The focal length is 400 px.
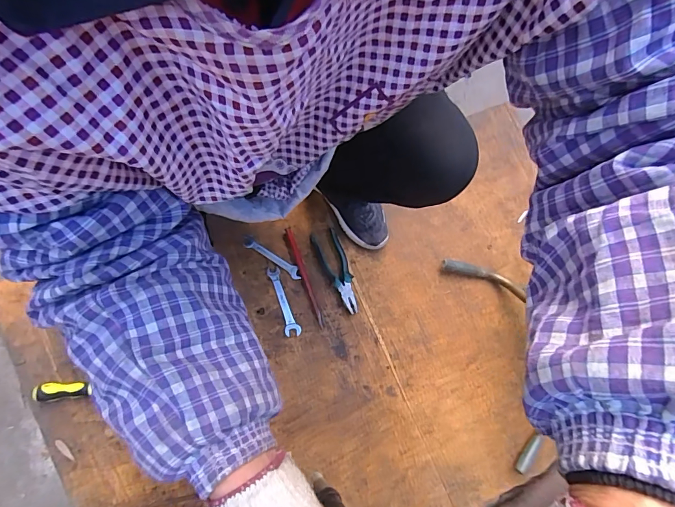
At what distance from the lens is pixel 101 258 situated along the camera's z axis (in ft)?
0.84

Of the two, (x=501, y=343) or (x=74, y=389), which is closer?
(x=74, y=389)

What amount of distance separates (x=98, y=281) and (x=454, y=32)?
262 mm

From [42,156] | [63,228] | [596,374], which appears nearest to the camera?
[596,374]

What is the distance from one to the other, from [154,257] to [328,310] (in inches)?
24.55

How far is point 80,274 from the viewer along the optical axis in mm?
250

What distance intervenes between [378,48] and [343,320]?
0.69 metres

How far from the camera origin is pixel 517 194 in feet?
3.38

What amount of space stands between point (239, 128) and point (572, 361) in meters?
0.19

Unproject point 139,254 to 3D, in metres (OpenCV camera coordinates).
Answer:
(-0.137, 0.001, 0.274)

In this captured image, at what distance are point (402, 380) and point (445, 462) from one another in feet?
0.67

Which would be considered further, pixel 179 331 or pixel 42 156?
pixel 179 331

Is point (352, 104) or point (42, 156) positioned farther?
point (352, 104)

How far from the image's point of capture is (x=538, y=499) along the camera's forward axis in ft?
1.28

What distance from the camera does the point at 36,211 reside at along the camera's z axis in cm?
22.5

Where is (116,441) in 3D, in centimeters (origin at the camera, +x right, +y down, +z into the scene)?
(-41.3, 35.0, 73.1)

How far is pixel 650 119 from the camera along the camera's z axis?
0.19 meters

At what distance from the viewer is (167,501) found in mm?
731

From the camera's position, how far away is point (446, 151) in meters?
0.52

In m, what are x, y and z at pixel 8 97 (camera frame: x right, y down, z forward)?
(-0.124, -0.059, 0.152)

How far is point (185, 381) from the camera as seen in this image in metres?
0.24

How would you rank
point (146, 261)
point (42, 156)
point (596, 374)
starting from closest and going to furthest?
point (596, 374)
point (42, 156)
point (146, 261)

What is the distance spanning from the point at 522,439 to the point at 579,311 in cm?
88.1
